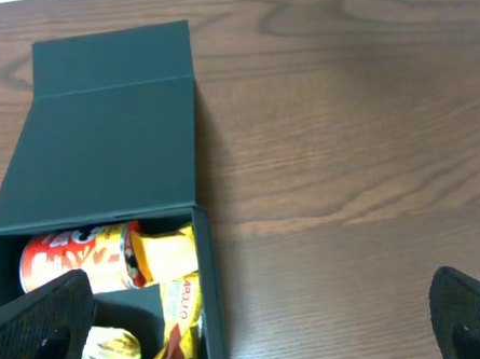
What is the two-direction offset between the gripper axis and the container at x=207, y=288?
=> You'd move 4.8 centimeters to the left and 17.9 centimeters down.
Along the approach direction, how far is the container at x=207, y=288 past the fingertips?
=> Around 19.0 centimeters forward.
